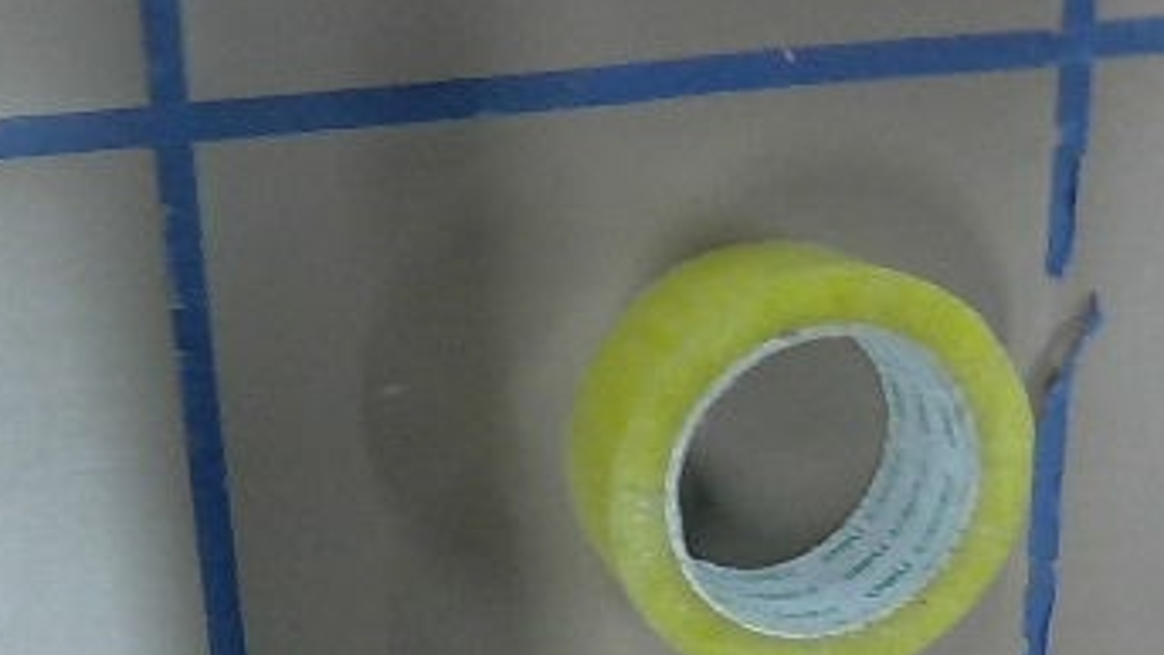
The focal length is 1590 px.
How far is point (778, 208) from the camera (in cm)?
42.1
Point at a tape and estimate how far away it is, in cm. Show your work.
Location: (829, 615)
Edges: (677, 272), (932, 640)
Size in the image = √((932 − 677)² + (640 − 272)²) = 448 px
Physical size ≈ 11.7 cm
Distance = focal length × physical size / size in the image = 1590 × 11.7 / 448 = 41.5 cm
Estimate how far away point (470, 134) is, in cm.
40.2
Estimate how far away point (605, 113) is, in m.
0.406
